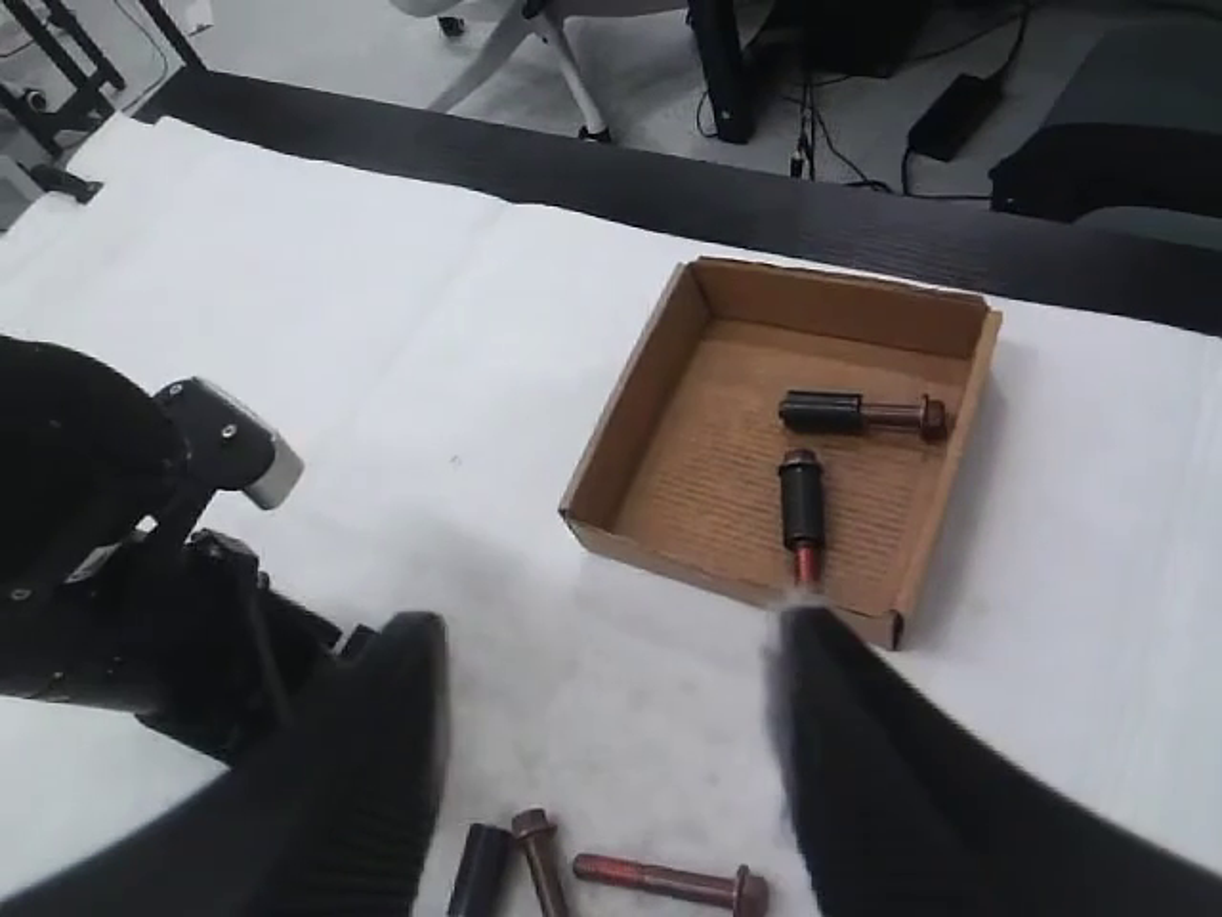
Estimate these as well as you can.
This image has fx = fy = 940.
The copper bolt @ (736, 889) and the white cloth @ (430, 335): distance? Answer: 34.2cm
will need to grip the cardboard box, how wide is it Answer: 15.6cm
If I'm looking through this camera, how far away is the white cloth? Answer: 55.5cm
